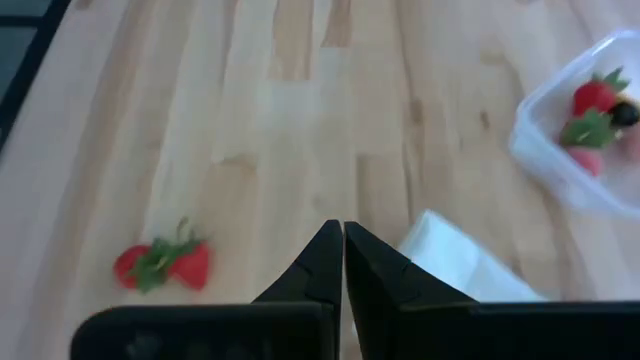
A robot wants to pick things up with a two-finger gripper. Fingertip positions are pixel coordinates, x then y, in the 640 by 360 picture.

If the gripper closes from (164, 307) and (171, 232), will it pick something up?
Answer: Yes

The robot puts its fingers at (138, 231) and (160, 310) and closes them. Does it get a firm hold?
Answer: Yes

